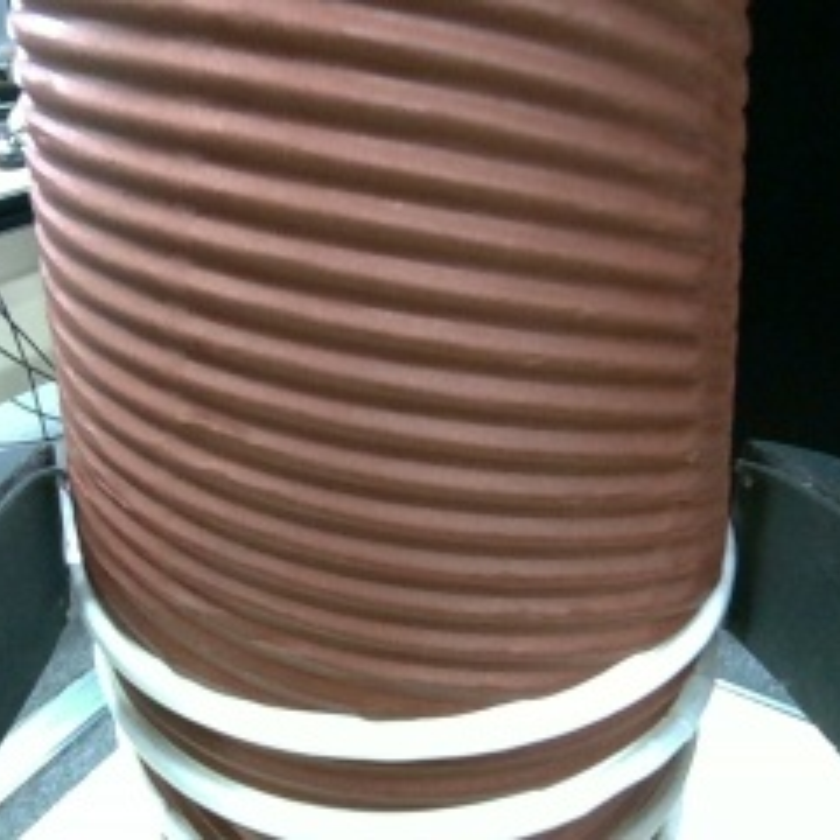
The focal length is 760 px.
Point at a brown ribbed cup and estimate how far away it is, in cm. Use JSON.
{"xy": [386, 201], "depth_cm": 4.9}
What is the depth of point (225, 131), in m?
0.053
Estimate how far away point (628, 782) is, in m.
0.069
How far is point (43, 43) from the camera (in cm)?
6.8
